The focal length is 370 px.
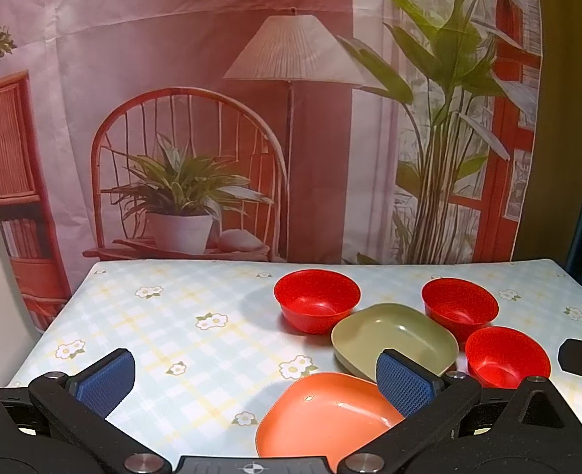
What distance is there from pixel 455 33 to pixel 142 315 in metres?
0.720

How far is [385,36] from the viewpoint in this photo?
0.582 metres

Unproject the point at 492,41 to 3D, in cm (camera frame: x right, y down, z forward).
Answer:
(38.6, -37.0, 56.3)

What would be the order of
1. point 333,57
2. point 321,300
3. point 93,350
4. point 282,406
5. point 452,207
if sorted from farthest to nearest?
point 452,207
point 333,57
point 321,300
point 93,350
point 282,406

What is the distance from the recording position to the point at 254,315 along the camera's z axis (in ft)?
1.752

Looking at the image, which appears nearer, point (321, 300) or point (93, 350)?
point (93, 350)

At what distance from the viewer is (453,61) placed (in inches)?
23.25

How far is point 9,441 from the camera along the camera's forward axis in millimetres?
49

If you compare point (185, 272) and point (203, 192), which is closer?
point (185, 272)

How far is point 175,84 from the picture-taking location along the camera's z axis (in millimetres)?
626

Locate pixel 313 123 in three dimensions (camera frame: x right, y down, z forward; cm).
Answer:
(4.3, -20.4, 65.5)

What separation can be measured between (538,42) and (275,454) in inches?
32.12

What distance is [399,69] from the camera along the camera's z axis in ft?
1.990

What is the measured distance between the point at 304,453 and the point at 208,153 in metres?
0.541

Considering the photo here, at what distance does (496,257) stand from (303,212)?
435 millimetres

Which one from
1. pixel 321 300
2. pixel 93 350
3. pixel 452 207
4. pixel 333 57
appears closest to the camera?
pixel 93 350

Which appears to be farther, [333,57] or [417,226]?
[417,226]

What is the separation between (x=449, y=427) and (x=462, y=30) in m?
0.706

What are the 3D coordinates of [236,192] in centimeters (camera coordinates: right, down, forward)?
(-10.4, -8.7, 71.5)

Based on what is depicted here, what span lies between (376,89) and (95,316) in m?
0.604

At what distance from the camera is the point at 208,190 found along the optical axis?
0.713m

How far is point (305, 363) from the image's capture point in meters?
0.444

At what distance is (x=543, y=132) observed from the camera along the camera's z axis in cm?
63.7
